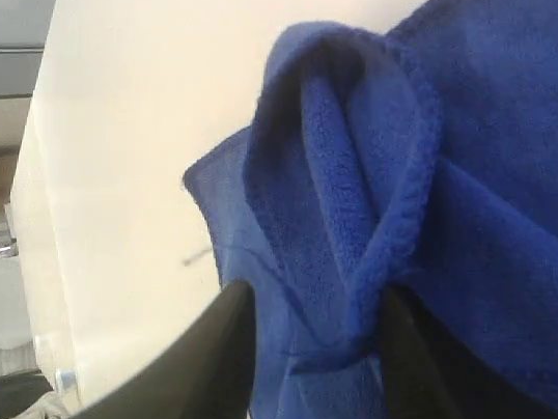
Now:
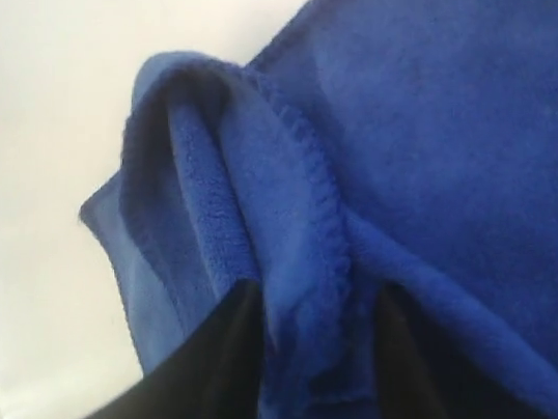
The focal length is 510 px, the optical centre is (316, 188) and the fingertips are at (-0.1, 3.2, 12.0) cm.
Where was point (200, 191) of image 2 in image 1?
[329, 162]
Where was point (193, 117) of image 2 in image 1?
[326, 90]
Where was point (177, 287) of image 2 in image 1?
[287, 254]
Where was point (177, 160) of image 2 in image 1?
[306, 131]
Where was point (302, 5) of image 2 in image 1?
out of view
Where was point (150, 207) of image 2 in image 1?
[269, 175]
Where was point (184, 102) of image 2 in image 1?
[318, 74]
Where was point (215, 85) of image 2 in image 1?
[351, 57]
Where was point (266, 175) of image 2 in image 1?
[396, 152]
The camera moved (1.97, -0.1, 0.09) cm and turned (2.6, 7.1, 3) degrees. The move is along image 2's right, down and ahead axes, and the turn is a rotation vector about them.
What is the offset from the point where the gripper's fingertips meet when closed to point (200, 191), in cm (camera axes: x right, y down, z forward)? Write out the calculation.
Match in image 1: (329, 162)
Lens distortion: small
Corrected for the turn = (329, 162) rotated by (-2.6, -7.1, -3) degrees = (265, 186)
Disparity in x = 265 − 200 = 65 px
Pixels from centre = 265 − 316 = -51 px
Depth = (focal length × move right − pixels from centre × move ahead) ÷ disparity = (510 × 1.97 − (-51) × 0.09) ÷ 65 = (1004.7 − (-4.59)) ÷ 65 = 1009.29 ÷ 65 = 15.5 cm
Right of the camera = (x − centre x) × depth ÷ focal length = (200 − 316) × 15.5 ÷ 510 = -3.5 cm
Down from the camera = (y − centre y) × depth ÷ focal length = (191 − 188) × 15.5 ÷ 510 = 0.1 cm
From the fingertips = (right, down, depth) − fingertips = (-3.5, 0.1, 15.5) − (-0.1, 3.2, 12.0) = (-3.4, -3.1, 3.5) cm
Would closing now pinch that exact spot? no
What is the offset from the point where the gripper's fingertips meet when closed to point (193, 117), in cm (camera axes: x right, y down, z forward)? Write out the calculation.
Match in image 1: (326, 90)
Lens distortion: small
Corrected for the turn = (326, 90) rotated by (-2.6, -7.1, -3) degrees = (258, 115)
Disparity in x = 258 − 193 = 65 px
Pixels from centre = 258 − 316 = -58 px
Depth = (focal length × move right − pixels from centre × move ahead) ÷ disparity = (510 × 1.97 − (-58) × 0.09) ÷ 65 = (1004.7 − (-5.22)) ÷ 65 = 1009.92 ÷ 65 = 15.5 cm
Right of the camera = (x − centre x) × depth ÷ focal length = (193 − 316) × 15.5 ÷ 510 = -3.7 cm
Down from the camera = (y − centre y) × depth ÷ focal length = (117 − 188) × 15.5 ÷ 510 = -2.2 cm
From the fingertips = (right, down, depth) − fingertips = (-3.7, -2.2, 15.5) − (-0.1, 3.2, 12.0) = (-3.6, -5.4, 3.5) cm
Would closing now pinch that exact spot? no
